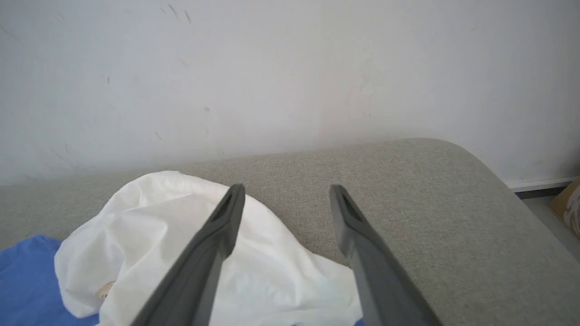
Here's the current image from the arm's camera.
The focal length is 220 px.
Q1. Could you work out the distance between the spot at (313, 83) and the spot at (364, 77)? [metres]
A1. I get 0.092 m.

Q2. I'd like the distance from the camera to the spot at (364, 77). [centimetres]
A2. Roughly 39.7 cm.

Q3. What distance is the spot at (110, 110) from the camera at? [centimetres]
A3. Around 42.8 cm.

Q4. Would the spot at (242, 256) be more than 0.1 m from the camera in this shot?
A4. Yes

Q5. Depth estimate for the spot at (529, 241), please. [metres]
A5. Roughly 0.220 m from the viewpoint.

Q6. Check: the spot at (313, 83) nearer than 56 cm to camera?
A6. Yes

